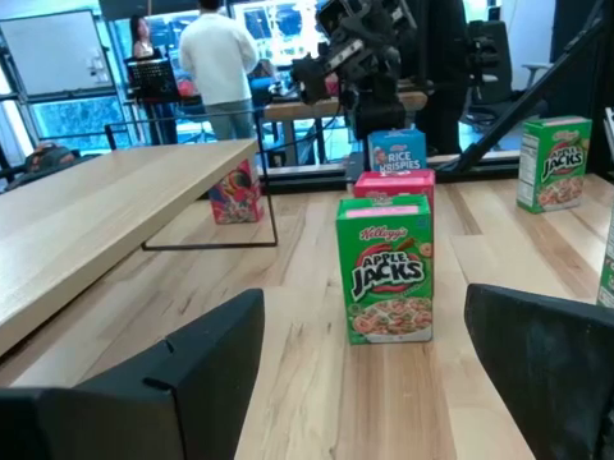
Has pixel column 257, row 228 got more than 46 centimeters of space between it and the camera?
yes
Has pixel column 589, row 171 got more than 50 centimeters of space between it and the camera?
yes
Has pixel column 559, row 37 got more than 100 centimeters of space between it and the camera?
yes
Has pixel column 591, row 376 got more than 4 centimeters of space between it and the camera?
yes
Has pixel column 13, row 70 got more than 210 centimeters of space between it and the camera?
yes
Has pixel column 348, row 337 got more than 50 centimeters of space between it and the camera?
no
